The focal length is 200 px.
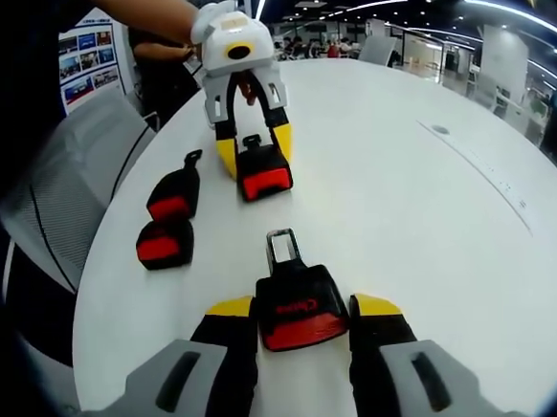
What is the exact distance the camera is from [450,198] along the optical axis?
16.4 centimetres

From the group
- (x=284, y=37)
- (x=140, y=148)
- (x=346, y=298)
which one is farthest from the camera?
(x=284, y=37)

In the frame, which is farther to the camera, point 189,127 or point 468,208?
point 189,127

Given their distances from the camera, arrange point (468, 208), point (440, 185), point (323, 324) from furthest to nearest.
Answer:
1. point (440, 185)
2. point (468, 208)
3. point (323, 324)

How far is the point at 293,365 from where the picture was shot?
0.099 meters

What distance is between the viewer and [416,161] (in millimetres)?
217

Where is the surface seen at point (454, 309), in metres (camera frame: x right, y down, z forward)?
(0.129, 0.076, 0.093)

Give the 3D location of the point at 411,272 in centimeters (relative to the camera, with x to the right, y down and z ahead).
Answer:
(10.1, 4.9, 12.5)

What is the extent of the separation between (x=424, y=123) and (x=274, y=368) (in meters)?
0.441

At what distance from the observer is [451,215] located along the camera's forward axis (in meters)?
0.150

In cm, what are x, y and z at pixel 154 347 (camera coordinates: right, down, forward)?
(-10.4, 11.1, 11.1)

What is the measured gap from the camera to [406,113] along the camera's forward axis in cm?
33.6

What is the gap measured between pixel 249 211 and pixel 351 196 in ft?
0.335

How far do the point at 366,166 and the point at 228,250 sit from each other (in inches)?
6.98

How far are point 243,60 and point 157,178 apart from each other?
225mm

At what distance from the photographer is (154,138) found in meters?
0.454

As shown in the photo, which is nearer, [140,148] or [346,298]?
[346,298]

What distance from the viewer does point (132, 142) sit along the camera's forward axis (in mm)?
393

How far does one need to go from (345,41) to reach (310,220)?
616.7 centimetres

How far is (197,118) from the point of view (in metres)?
0.480

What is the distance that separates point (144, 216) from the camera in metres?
0.224

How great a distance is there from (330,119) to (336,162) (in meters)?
0.144
